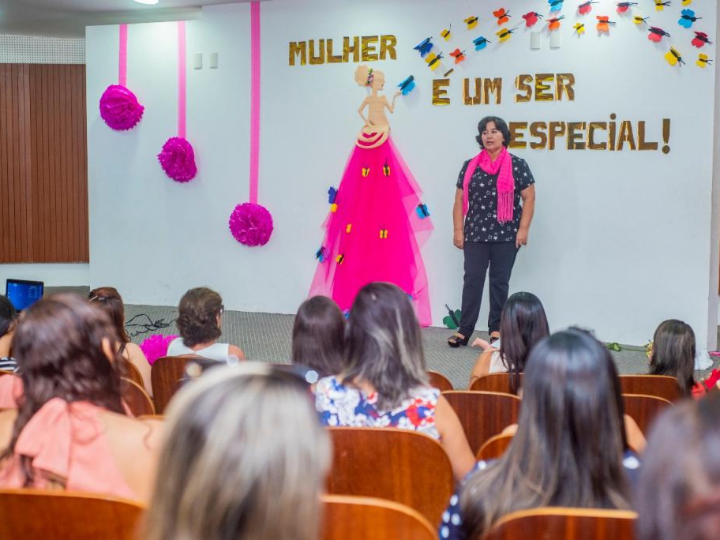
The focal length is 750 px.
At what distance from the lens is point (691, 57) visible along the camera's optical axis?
17.2 ft

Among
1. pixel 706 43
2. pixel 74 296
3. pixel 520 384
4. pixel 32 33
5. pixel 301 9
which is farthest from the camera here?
pixel 32 33

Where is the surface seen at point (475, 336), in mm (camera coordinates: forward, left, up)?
(5871, -905, -522)

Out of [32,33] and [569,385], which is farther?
[32,33]

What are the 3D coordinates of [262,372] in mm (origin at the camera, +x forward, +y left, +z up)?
(968, 125, -131)

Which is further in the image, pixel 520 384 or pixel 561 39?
pixel 561 39

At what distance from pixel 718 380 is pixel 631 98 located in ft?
11.0

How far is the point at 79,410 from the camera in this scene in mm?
1554

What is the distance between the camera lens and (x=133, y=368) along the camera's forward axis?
2.92 metres

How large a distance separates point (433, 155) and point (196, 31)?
2649mm

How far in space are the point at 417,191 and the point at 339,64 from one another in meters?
1.34

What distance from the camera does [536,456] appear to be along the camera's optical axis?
137cm

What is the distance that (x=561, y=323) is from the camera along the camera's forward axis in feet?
19.2

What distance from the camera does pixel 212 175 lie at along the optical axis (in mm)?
7114

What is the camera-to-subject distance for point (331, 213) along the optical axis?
665 cm

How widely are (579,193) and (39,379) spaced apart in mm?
4786

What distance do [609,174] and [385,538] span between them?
16.0 ft

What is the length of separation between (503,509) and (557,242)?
183 inches

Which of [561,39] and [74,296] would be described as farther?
[561,39]

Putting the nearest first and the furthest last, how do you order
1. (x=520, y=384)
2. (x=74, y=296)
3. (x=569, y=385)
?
(x=569, y=385)
(x=74, y=296)
(x=520, y=384)

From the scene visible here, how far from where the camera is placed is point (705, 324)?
5349 millimetres

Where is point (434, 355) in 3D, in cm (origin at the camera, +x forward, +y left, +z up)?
(524, -52, -60)

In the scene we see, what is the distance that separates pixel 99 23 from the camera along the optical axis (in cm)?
791
